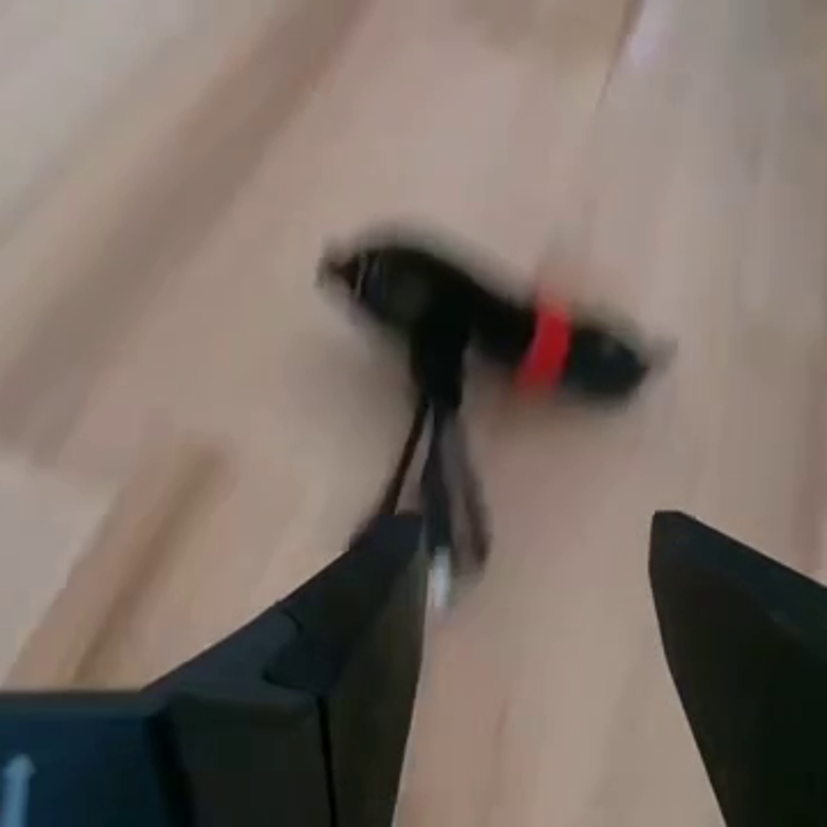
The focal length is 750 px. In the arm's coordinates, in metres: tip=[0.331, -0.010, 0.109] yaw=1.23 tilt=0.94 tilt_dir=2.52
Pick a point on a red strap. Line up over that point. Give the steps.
Red strap: pixel (545, 359)
Where the gripper would land: (365, 695)
Offset right in the image ≈ 0.042 m
Offset up in the image ≈ 0.099 m
Image right, in the arm's axes = (cos(yaw), sin(yaw)) = (cos(1.23), sin(1.23)) = (0.334, 0.942)
Image up, in the arm's axes = (-sin(yaw), cos(yaw)) = (-0.942, 0.334)
Move = offset right * image right + offset up * image up = 0.042 * (0.334, 0.942) + 0.099 * (-0.942, 0.334) = (-0.079, 0.073) m
New position = tip + move = (0.331, -0.010) + (-0.079, 0.073) = (0.252, 0.063) m
Distance to move = sqrt((-0.079)^2 + 0.073^2) = 0.108 m
Lined up before moving (within 0.02 m)? 0.108 >= 0.02, so no
